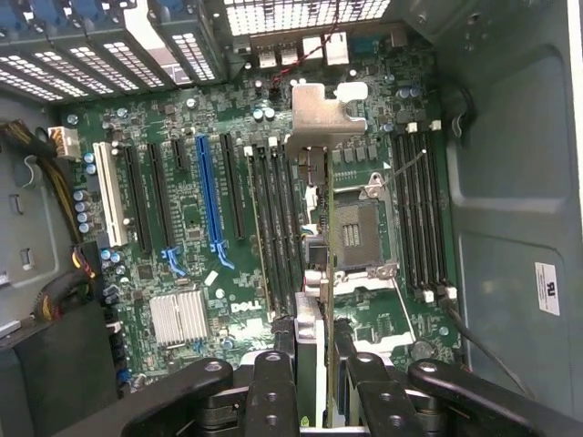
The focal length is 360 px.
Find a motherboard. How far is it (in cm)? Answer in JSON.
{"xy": [199, 211], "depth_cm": 30.8}
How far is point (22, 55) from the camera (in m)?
0.204
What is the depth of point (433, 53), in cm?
30.7
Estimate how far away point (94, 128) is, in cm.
30.0
